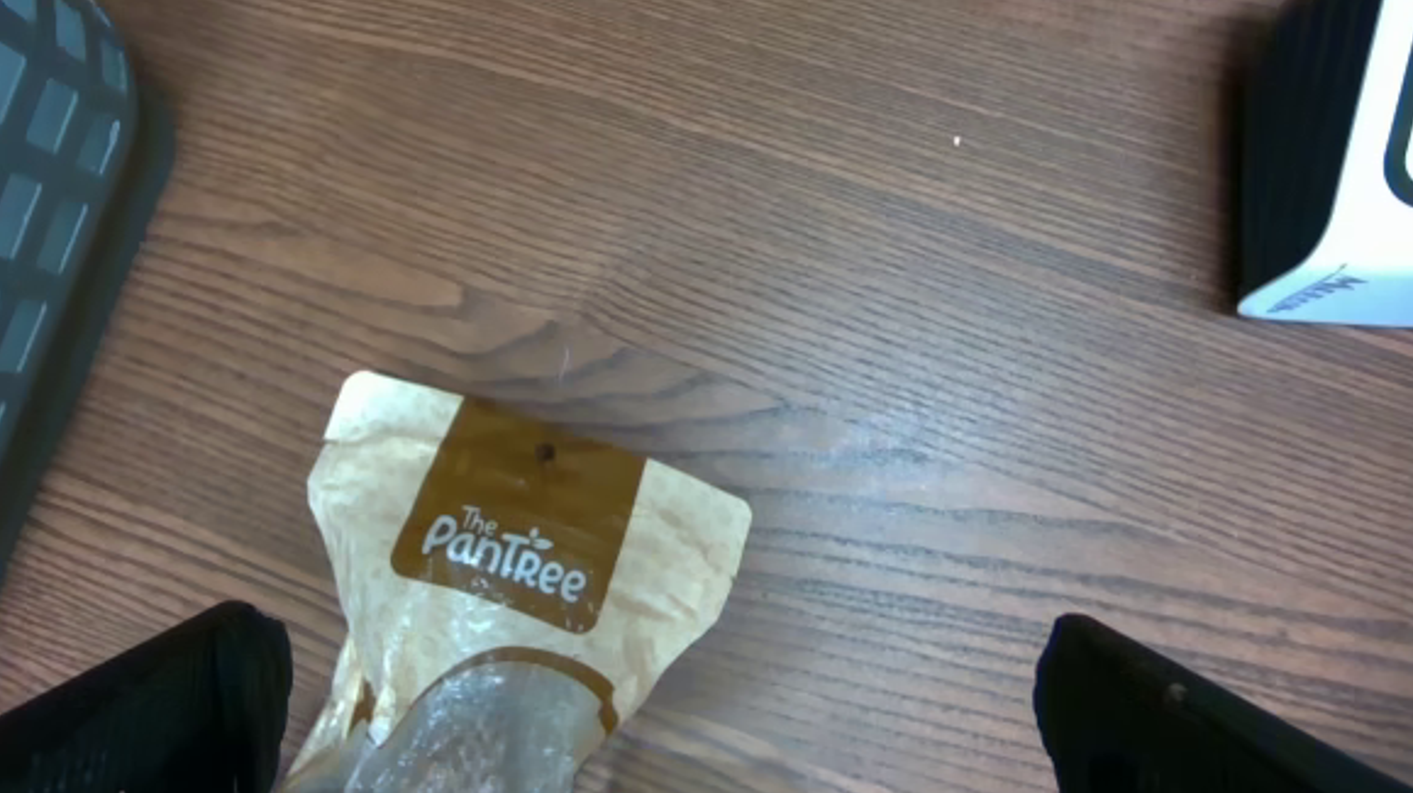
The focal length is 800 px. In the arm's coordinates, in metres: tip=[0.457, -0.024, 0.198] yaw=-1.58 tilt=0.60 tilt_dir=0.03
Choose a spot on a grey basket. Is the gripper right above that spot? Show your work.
Grey basket: pixel (3, 89)
Spot straight below the gripper: (664, 545)
Gap right in the image ≈ -0.190 m
Gap up in the image ≈ 0.130 m
Image right, in the arm's axes = (cos(yaw), sin(yaw)) = (cos(-1.58), sin(-1.58)) = (-0.009, -1.000)
Image up, in the arm's axes = (-sin(yaw), cos(yaw)) = (1.000, -0.009)
Move = gap right * image right + gap up * image up = -0.190 * (-0.009, -1.000) + 0.130 * (1.000, -0.009) = (0.132, 0.189) m
Target = tip + move = (0.457, -0.024) + (0.132, 0.189) = (0.589, 0.165) m
Distance to move = sqrt(0.132^2 + 0.189^2) = 0.231 m
Lined up (within 0.02 m)? 0.231 >= 0.02, so no
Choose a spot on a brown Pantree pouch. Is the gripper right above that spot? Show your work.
Brown Pantree pouch: pixel (535, 552)
Spot straight below the gripper: (664, 545)
Gap right in the image ≈ -0.041 m
Gap up in the image ≈ -0.001 m
Image right, in the arm's axes = (cos(yaw), sin(yaw)) = (cos(-1.58), sin(-1.58)) = (-0.009, -1.000)
Image up, in the arm's axes = (-sin(yaw), cos(yaw)) = (1.000, -0.009)
Move = gap right * image right + gap up * image up = -0.041 * (-0.009, -1.000) + (-0.001) * (1.000, -0.009) = (-0.001, 0.041) m
Target = tip + move = (0.457, -0.024) + (-0.001, 0.041) = (0.456, 0.017) m
Distance to move = sqrt((-0.001)^2 + 0.041^2) = 0.041 m
Lined up (within 0.02 m)? 0.041 >= 0.02, so no
